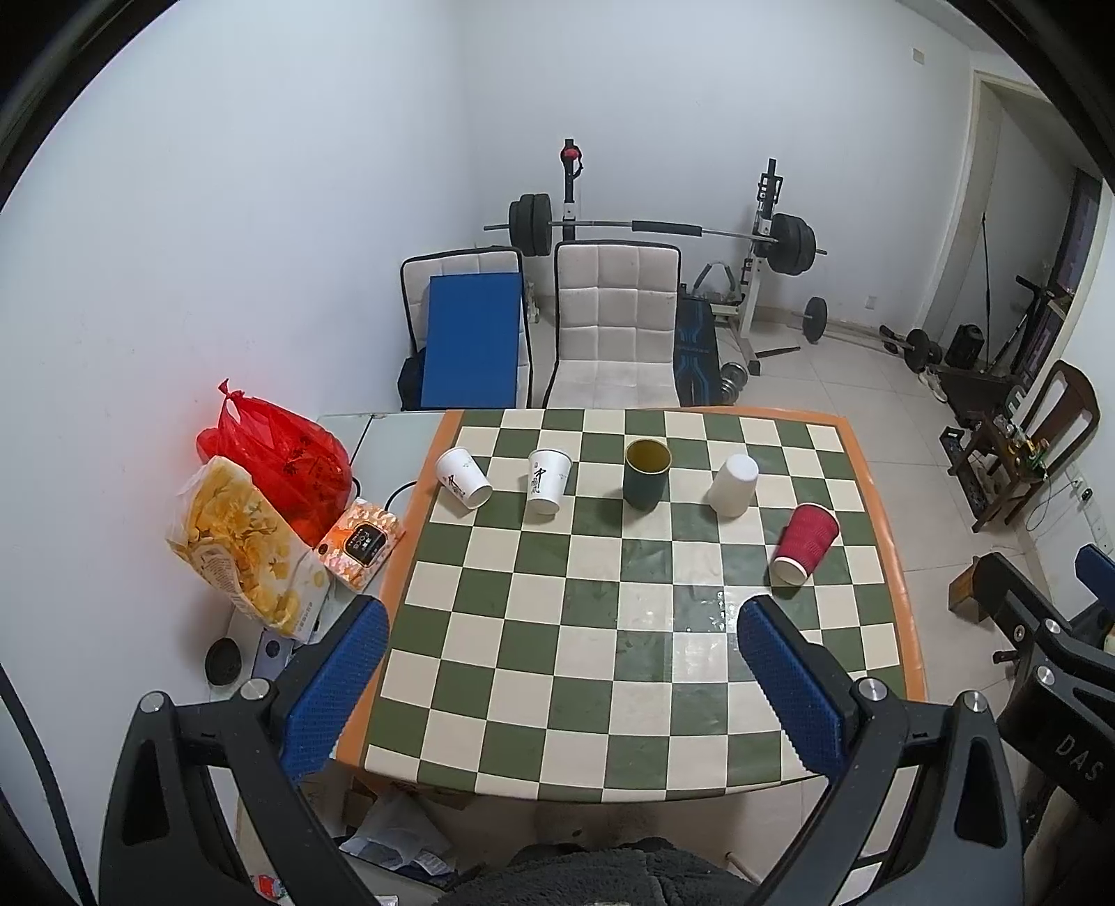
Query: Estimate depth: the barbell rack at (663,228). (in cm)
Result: 176 cm from the camera.
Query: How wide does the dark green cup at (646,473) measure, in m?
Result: 0.07 m wide.
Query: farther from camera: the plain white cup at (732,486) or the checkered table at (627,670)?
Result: My answer is the plain white cup.
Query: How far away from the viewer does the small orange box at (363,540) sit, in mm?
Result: 612 mm or so.
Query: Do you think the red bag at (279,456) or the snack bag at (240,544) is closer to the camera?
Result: It looks like the snack bag is nearer.
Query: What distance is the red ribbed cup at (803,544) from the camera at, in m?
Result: I'd estimate 0.56 m.
